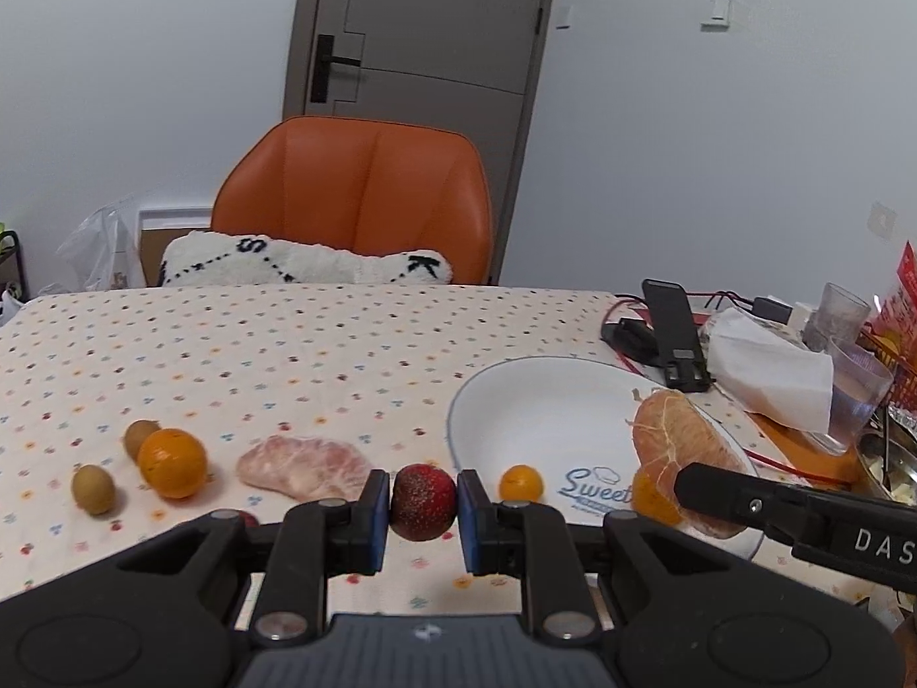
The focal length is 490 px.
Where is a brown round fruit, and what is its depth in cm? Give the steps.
Pixel: (425, 494)
Edge pixels: (423, 464), (423, 540)
Apparent size = 540 - 464 = 76 px
Actual size ≈ 2.4 cm
Distance from the camera = focal length × actual size / apparent size = 490 × 2.4 / 76 = 15.5 cm
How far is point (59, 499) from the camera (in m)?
0.213
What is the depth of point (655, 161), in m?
1.102
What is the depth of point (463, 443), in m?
0.268
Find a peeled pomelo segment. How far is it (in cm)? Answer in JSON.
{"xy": [671, 431], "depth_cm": 19.0}
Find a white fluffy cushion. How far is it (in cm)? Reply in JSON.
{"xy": [198, 258], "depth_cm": 70.6}
